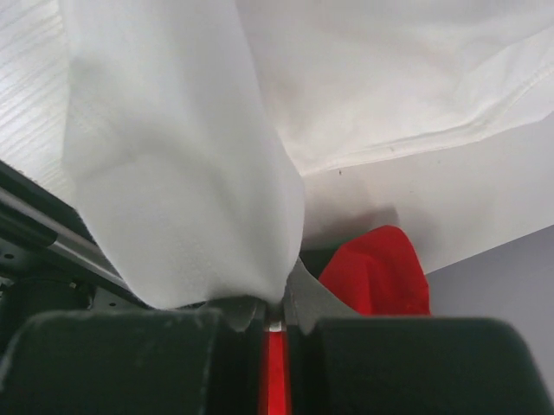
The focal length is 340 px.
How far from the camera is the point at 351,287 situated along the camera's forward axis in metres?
0.25

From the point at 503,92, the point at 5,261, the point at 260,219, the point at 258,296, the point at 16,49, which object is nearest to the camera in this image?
the point at 258,296

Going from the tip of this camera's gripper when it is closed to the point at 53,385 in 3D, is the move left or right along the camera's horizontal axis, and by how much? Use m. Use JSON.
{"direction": "left", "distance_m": 0.019}

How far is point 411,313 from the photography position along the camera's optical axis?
0.866 ft

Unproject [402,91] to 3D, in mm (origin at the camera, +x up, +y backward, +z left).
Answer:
(79, -218, -80)

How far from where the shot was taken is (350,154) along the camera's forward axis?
0.25 metres

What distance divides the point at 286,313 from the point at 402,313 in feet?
0.71

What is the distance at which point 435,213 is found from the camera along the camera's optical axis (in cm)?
32.3

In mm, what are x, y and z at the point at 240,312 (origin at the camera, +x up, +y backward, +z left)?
(-23, -76, 9)

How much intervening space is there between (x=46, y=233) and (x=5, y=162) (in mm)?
73

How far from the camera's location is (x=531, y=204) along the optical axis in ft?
1.12

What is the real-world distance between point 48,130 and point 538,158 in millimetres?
376

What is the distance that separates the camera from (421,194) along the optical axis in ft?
0.99

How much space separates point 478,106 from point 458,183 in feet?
0.26

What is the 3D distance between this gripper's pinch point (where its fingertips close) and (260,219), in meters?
0.03

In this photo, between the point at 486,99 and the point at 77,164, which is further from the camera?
the point at 486,99

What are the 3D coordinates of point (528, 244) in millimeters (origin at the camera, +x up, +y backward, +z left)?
(-42, -438, -328)

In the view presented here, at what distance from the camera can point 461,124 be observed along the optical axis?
0.819 feet

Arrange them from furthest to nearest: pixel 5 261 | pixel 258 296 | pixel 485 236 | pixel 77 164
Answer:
pixel 485 236 > pixel 5 261 > pixel 77 164 > pixel 258 296

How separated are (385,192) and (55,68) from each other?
0.807 feet

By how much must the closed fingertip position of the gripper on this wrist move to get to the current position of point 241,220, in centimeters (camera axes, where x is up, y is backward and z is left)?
(1.5, 3.0, 1.1)

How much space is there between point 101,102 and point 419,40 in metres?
0.18

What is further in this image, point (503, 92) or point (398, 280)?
point (398, 280)

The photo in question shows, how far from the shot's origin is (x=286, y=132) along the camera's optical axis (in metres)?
0.23

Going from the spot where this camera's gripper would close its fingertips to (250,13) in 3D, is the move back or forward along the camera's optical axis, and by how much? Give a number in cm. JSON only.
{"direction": "forward", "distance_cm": 2.1}

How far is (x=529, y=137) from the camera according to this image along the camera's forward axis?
0.27 metres

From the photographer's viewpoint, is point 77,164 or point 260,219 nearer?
point 260,219
